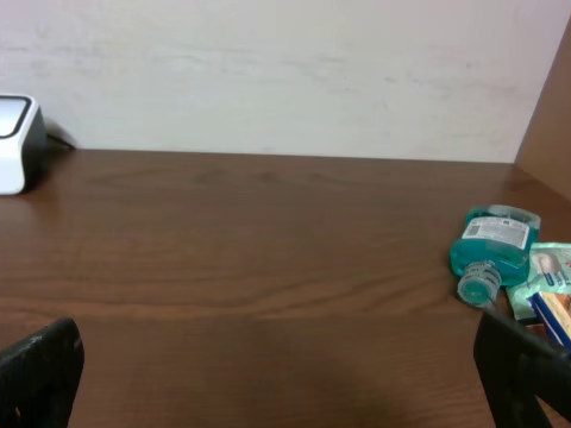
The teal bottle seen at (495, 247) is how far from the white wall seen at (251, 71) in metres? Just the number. 0.386
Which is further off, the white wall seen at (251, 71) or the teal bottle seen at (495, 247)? white wall
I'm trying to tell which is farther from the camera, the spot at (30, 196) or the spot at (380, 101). spot at (380, 101)
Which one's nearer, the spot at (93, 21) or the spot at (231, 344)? spot at (231, 344)
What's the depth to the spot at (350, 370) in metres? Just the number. 0.290
